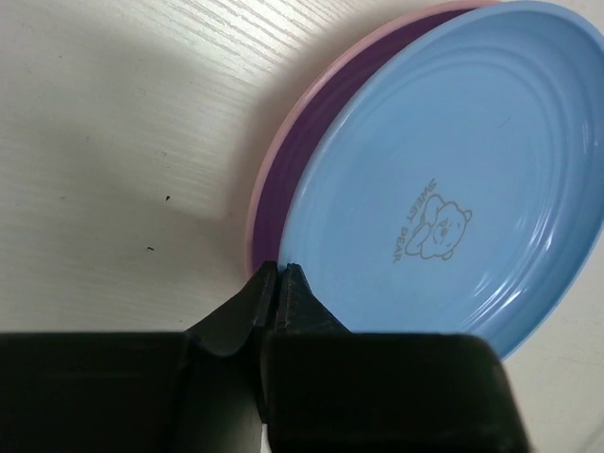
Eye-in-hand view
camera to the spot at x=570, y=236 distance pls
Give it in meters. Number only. 0.217
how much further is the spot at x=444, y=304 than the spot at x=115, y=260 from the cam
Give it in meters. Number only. 0.048
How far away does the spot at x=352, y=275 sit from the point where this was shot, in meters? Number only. 0.181
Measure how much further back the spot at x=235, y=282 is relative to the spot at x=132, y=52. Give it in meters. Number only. 0.060
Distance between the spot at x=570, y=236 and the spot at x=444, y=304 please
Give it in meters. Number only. 0.086
